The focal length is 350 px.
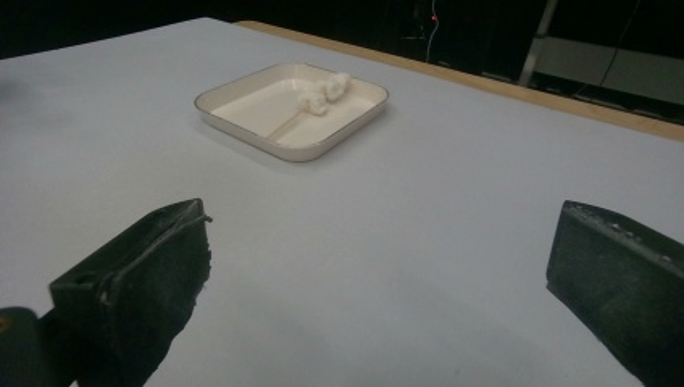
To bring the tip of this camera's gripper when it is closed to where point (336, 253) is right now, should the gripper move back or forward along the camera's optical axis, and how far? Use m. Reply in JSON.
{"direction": "forward", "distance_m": 0.100}

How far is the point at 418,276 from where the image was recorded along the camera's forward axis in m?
0.20

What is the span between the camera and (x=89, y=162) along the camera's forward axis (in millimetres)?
282

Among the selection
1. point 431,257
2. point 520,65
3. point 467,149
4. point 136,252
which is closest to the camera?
point 136,252

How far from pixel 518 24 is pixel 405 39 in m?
0.51

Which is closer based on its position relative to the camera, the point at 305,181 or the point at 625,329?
the point at 625,329

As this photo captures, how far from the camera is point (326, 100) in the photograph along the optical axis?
37.1cm

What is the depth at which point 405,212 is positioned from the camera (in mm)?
242

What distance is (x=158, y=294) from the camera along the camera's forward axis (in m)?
0.07

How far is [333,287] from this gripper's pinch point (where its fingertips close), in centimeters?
9.4

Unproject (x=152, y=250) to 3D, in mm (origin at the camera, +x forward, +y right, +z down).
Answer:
(63, -34, 10)

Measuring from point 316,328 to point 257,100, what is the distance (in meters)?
0.27

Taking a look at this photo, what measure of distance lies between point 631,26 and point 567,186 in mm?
1554

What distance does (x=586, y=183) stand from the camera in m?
0.27

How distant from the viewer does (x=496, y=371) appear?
160mm

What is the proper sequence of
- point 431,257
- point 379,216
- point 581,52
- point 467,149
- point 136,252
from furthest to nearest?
1. point 581,52
2. point 467,149
3. point 379,216
4. point 431,257
5. point 136,252

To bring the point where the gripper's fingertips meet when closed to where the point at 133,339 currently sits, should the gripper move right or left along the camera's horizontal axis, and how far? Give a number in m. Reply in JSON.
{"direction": "left", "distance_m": 0.044}

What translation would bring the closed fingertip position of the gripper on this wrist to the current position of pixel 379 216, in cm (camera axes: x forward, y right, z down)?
(12.6, 1.7, 1.0)

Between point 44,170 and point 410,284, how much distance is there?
0.952 ft

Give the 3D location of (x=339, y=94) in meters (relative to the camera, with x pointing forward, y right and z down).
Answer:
(0.378, -0.002, -0.106)

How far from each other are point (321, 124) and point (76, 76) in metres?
0.32

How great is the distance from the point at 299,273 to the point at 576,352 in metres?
0.14

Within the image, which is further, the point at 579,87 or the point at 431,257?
the point at 579,87

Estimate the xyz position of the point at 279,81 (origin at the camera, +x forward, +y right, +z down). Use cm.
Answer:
(41.0, -7.2, -13.1)

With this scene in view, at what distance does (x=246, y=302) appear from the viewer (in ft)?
0.61

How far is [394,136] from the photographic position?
1.056ft

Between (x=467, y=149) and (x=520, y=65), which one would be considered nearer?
(x=467, y=149)
